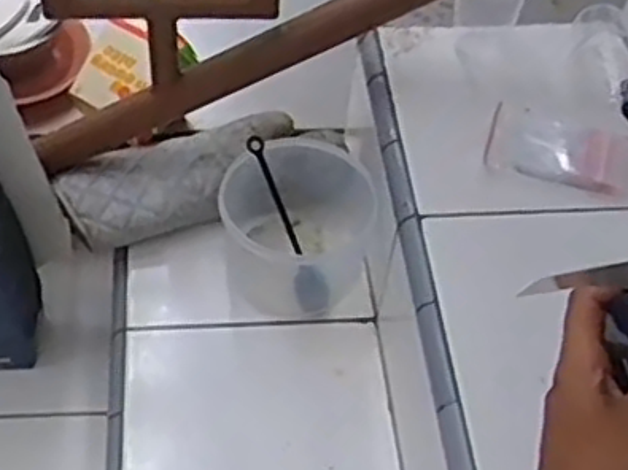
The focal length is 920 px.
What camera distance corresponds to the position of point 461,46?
104.0 cm

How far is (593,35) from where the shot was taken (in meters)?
1.027

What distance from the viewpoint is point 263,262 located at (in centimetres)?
99.7

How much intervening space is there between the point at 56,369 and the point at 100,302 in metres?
0.103

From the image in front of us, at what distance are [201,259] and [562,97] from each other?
447mm

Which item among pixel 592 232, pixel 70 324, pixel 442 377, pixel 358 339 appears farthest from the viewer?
pixel 70 324

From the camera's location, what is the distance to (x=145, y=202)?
104.8 centimetres

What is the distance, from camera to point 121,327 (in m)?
1.009

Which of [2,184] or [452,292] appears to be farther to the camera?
[2,184]

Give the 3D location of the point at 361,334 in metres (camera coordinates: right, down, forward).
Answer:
(0.052, 0.109, 1.020)

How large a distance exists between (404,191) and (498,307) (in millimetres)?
168

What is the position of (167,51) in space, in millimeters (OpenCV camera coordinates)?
(-157, -197, 985)

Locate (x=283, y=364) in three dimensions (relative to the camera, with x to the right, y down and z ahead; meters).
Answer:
(-0.032, 0.137, 0.982)

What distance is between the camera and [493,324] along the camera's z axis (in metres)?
0.830

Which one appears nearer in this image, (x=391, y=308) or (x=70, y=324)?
(x=391, y=308)

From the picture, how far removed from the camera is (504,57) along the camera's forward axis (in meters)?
1.039

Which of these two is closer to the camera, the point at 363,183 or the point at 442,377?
the point at 442,377

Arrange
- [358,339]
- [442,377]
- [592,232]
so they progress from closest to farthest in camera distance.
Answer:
[442,377]
[592,232]
[358,339]

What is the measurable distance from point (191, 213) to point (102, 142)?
0.453 ft

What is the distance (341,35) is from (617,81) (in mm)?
302

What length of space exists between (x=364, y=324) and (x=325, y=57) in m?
0.318

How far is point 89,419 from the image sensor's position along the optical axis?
1.107m

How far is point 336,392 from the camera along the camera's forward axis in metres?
0.970
